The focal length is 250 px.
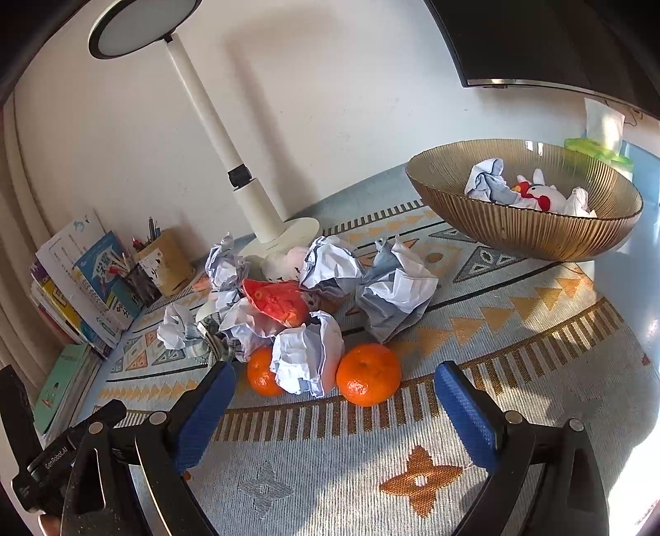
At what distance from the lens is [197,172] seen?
1.289ft

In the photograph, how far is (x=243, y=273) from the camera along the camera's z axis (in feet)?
0.796

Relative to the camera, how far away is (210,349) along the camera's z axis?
0.227 metres

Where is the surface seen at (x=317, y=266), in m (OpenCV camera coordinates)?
(-0.012, -0.020, 0.197)

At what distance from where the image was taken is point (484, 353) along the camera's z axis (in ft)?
0.478

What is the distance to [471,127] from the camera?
33.0 centimetres

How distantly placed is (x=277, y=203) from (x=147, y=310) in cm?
39.0

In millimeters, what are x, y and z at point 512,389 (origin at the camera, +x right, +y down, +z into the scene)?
(109, 59, 119)

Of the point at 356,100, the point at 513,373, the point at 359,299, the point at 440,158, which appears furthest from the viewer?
the point at 356,100

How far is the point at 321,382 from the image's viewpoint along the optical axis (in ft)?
0.474

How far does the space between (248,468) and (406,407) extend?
11.9 cm

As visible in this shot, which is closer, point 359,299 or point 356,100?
point 359,299

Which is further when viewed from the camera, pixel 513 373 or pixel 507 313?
pixel 507 313

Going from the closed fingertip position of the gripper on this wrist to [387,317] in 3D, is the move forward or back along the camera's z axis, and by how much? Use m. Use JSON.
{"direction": "forward", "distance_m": 0.051}

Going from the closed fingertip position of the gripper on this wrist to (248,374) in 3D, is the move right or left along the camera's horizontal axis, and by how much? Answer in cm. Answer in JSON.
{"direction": "left", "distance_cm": 6.5}

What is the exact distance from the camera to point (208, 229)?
47.1cm

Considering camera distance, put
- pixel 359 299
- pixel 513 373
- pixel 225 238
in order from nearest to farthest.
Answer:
pixel 513 373 < pixel 359 299 < pixel 225 238

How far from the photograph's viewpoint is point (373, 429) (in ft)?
0.461

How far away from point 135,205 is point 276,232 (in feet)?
1.216

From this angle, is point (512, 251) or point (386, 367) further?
point (512, 251)

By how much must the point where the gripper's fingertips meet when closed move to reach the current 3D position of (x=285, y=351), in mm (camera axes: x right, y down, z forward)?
(-30, -1, 19)

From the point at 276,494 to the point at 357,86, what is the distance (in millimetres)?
501

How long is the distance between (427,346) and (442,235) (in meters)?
0.149

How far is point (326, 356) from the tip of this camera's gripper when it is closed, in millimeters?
18

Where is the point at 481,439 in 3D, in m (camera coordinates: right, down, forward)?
(0.048, 0.048, 0.063)

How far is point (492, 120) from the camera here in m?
0.313

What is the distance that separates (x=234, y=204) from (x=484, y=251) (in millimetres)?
421
